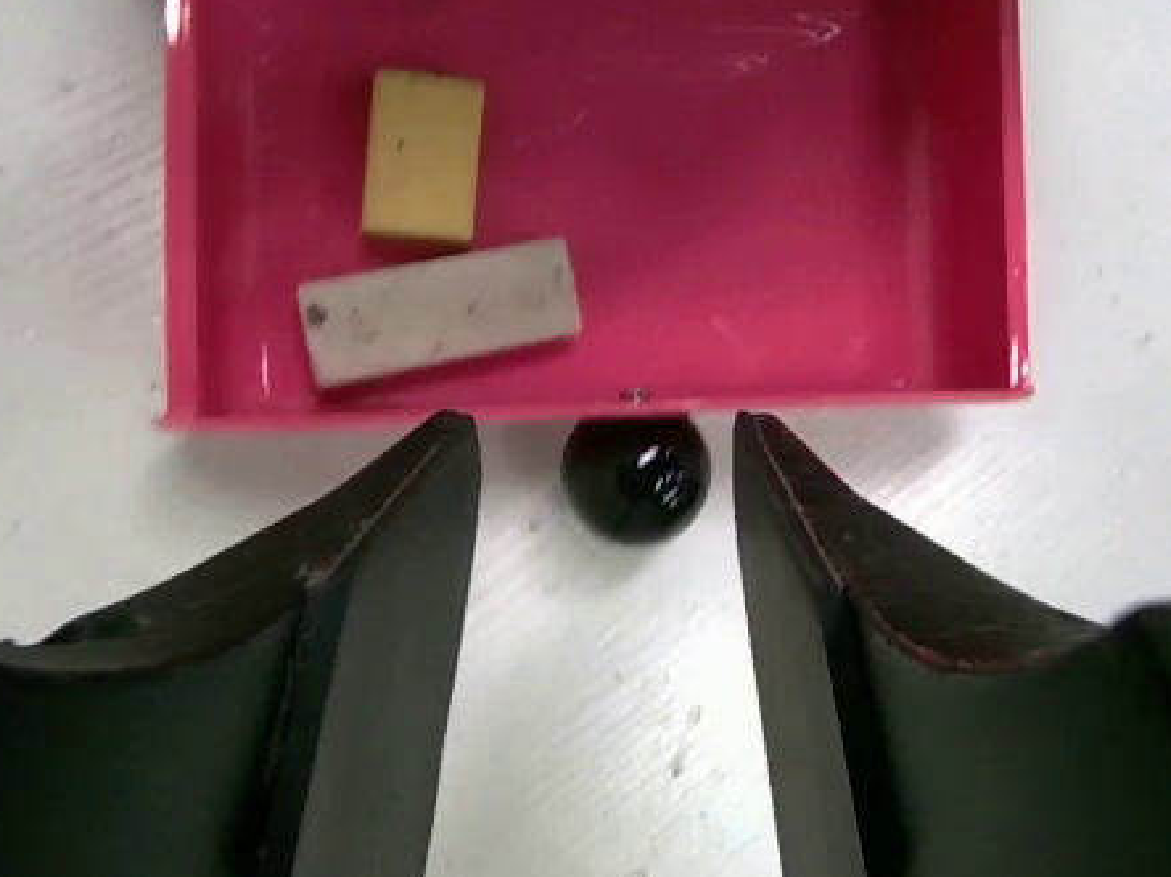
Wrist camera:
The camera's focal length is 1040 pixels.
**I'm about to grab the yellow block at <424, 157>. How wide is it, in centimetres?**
about 2.2 cm

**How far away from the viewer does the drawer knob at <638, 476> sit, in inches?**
about 7.9 in

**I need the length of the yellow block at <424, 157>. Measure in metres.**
about 0.034 m

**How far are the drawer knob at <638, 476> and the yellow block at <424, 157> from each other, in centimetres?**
about 7.6 cm

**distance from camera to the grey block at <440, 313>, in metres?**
about 0.205 m

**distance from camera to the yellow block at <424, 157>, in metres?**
about 0.207 m

